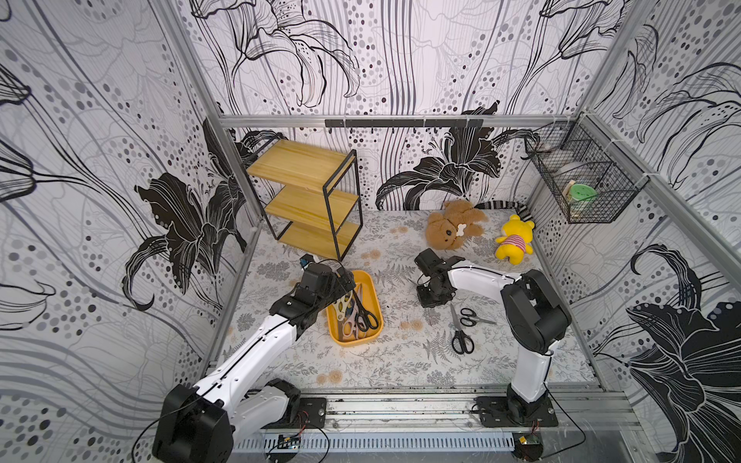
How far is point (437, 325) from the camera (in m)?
0.912
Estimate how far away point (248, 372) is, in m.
0.461
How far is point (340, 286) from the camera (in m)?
0.734
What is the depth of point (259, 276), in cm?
104.2
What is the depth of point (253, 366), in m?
0.471
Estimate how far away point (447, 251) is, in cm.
109.6
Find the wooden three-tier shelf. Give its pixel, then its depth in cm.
(305, 190), 81.7 cm
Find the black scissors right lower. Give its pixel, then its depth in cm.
(461, 342), 87.3 cm
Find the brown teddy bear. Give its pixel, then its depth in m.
(447, 230), 1.035 m
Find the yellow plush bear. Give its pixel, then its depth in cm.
(518, 234), 106.3 cm
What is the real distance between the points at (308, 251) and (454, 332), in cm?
60.6
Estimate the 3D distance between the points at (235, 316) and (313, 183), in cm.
52.5
